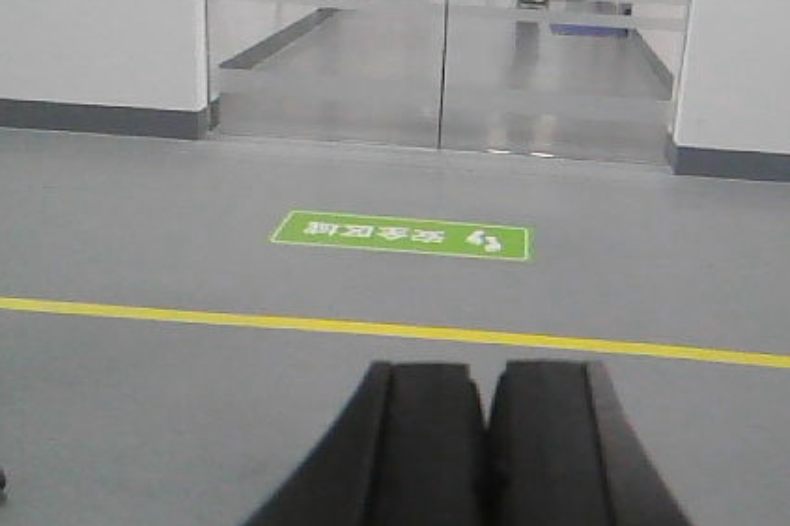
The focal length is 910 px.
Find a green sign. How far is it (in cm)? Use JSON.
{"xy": [307, 228], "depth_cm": 278.3}
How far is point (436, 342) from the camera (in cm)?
213.2
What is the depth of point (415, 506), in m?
0.099
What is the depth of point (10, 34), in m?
3.575
